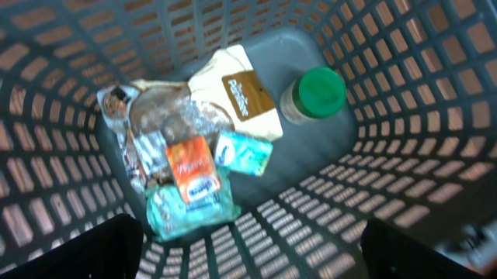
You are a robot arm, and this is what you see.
the packet seen at (x=189, y=155) how wide
In millimetres, please. Leave out the unit. 53
What is the longest dimension of the green-lidded container? In millimetres, please. Leave out the unit. 94
Looking at the picture, what's the actual width of the green-lidded container? In millimetres, please. Leave out the unit. 61
how long is the packet seen at (x=189, y=155)
In millimetres, please. Leave out the unit. 74
How far back from the lens is the grey basket? In millimetres, please. Leave out the unit. 297
